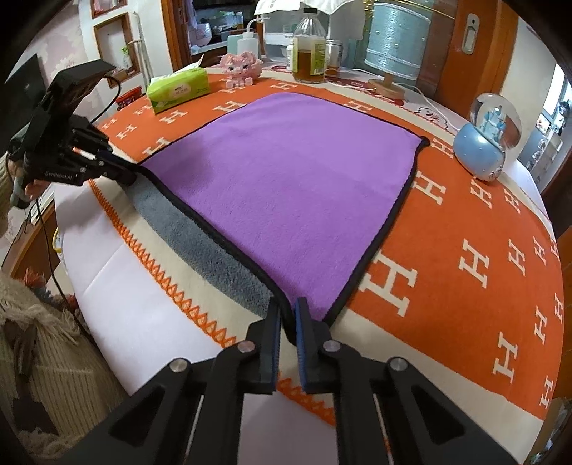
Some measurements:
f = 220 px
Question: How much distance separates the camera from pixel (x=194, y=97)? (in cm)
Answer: 36.3 cm

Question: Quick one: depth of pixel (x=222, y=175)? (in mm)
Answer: 219 mm

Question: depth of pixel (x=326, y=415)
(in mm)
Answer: 113 mm

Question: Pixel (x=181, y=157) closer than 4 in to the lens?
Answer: No

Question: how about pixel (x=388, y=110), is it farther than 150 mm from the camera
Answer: Yes

